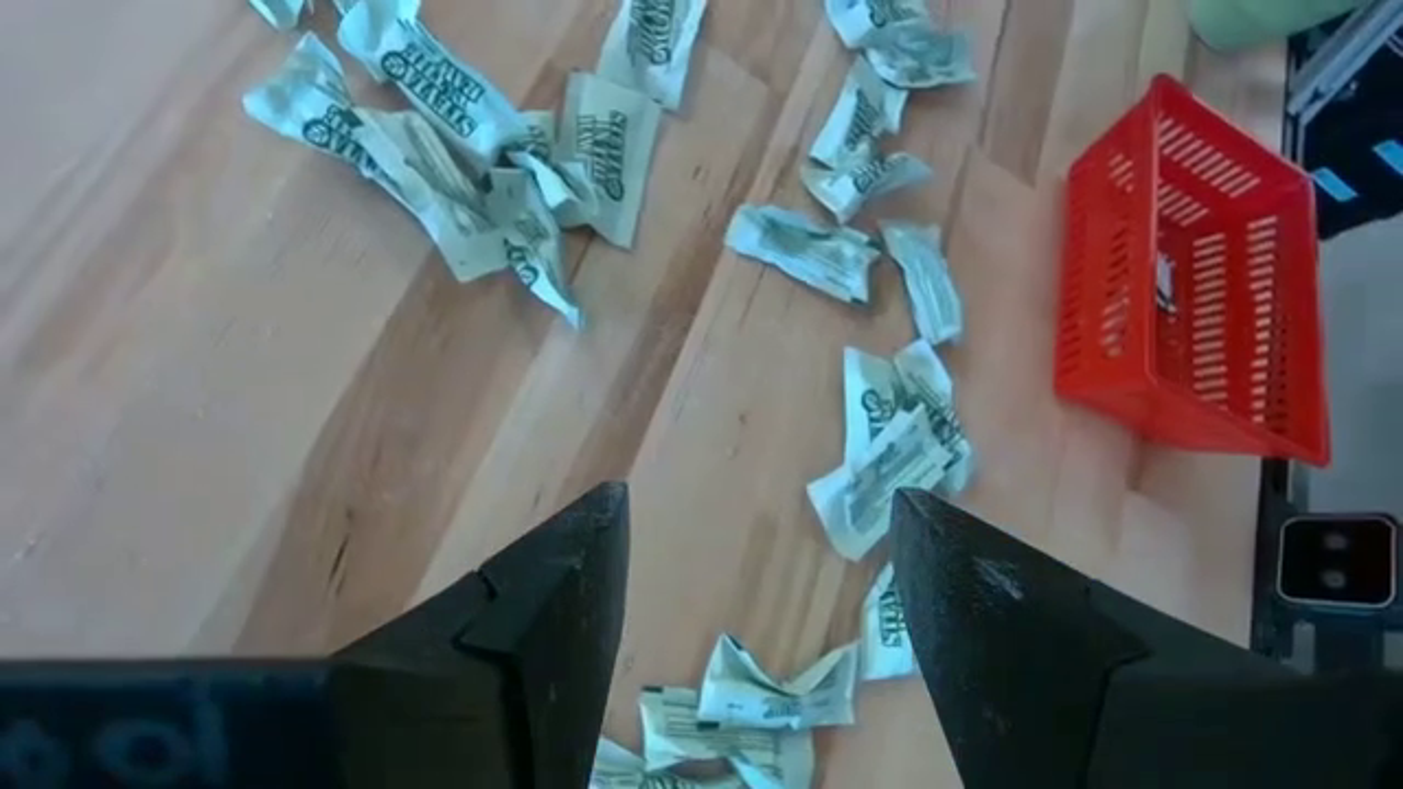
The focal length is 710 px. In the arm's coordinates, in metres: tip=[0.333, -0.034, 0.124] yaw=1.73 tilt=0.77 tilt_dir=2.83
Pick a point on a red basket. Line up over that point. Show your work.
Red basket: at (1191, 255)
Spot straight below the gripper: (576, 581)
Gap right in the picture ~ 0.318 m
Gap up in the picture ~ 0.177 m
Picture right, in the arm's axes = (cos(yaw), sin(yaw)) = (cos(1.73), sin(1.73)) = (-0.159, 0.987)
Picture up, in the arm's axes = (-sin(yaw), cos(yaw)) = (-0.987, -0.159)
Move = gap right * picture right + gap up * picture up = 0.318 * (-0.159, 0.987) + 0.177 * (-0.987, -0.159) = (-0.225, 0.286) m
Target = tip + move = (0.333, -0.034) + (-0.225, 0.286) = (0.108, 0.252) m
Length of the move = sqrt((-0.225)**2 + 0.286**2) = 0.364 m
Lined up to begin with (within 0.02 m)? 0.364 >= 0.02, so no
